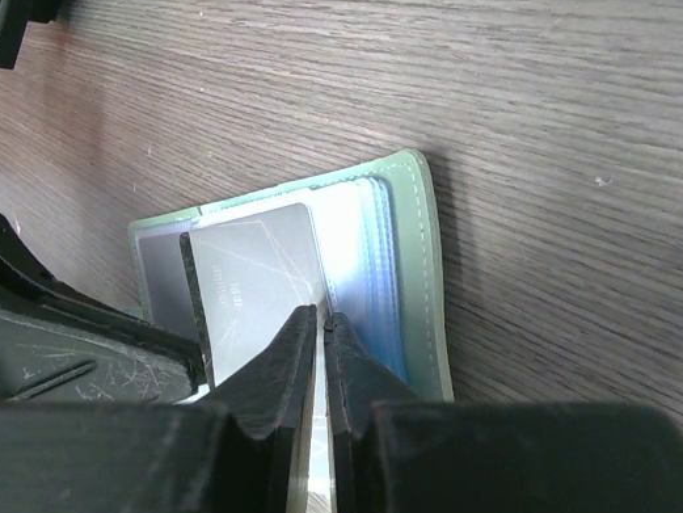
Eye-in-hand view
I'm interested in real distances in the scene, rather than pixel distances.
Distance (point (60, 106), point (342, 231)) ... 207 mm
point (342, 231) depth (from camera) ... 143 mm
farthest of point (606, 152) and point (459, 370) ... point (459, 370)
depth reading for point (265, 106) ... 166 mm
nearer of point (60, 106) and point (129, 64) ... point (129, 64)
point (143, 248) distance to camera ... 220 mm
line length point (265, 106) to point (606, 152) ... 103 mm
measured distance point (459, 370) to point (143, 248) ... 149 mm
